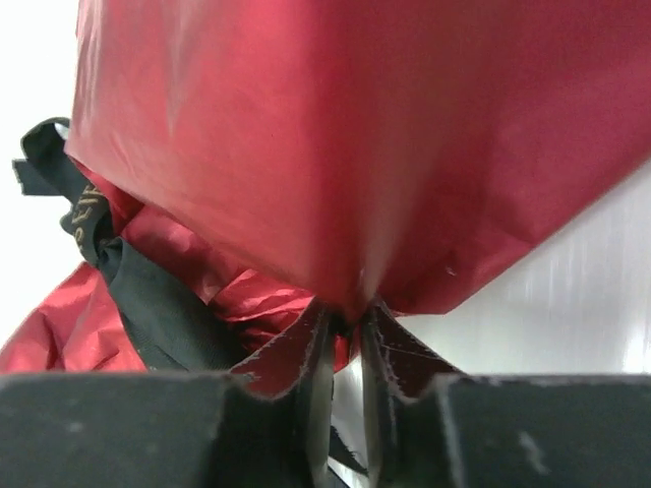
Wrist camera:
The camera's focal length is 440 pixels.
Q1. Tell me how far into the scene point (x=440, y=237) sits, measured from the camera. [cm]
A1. I'd estimate 15 cm.

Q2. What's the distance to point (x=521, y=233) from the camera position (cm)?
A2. Maybe 14 cm.

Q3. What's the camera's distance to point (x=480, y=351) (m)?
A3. Estimated at 0.14 m.

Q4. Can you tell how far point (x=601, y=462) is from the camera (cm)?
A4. 3 cm, roughly.

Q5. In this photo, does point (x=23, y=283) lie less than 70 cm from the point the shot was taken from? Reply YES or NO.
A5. YES

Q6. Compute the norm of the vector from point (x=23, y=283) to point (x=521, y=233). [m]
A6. Just about 0.31 m.

